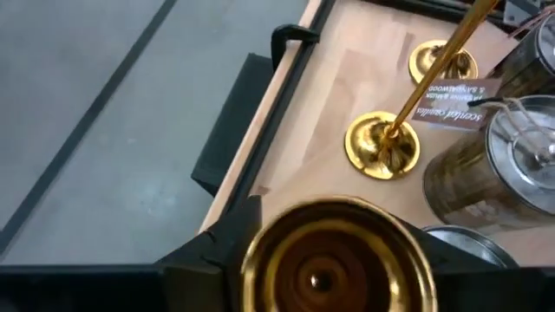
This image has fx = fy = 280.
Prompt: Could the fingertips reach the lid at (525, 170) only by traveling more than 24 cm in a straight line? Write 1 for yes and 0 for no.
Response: 0

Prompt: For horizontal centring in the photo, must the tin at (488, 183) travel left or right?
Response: Left.

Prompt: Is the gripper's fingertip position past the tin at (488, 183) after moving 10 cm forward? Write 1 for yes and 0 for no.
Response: 1

